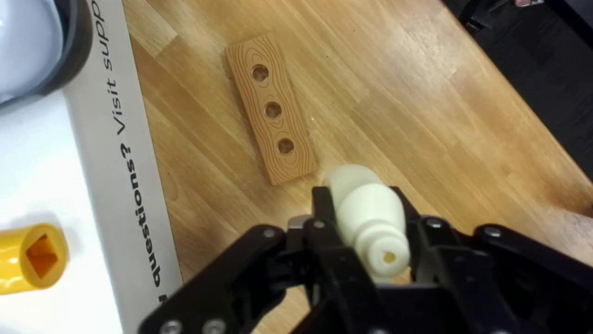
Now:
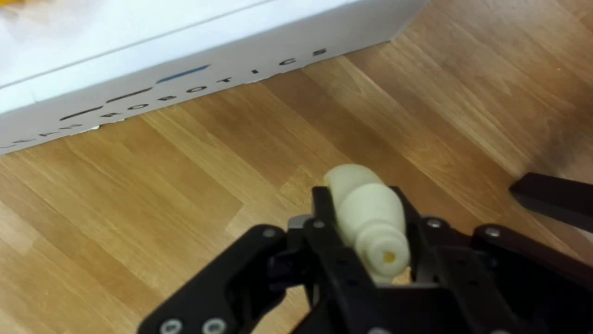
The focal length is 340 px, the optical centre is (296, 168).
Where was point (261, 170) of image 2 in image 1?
out of view
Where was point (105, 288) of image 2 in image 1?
out of view
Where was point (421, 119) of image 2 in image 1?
out of view
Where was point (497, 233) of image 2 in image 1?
on the gripper
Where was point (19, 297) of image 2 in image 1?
out of view
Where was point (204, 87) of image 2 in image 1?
out of view
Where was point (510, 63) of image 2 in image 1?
out of view
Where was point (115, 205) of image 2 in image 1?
out of view
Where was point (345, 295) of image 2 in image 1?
on the gripper
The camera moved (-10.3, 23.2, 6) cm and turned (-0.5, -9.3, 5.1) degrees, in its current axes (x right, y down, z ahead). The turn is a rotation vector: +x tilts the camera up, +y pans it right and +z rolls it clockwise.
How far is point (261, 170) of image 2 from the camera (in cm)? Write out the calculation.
Match in image 1: out of view, so can't triangulate
Depth: about 25.8 cm
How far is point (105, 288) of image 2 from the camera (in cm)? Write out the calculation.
Match in image 1: out of view, so can't triangulate
Depth: about 27.9 cm
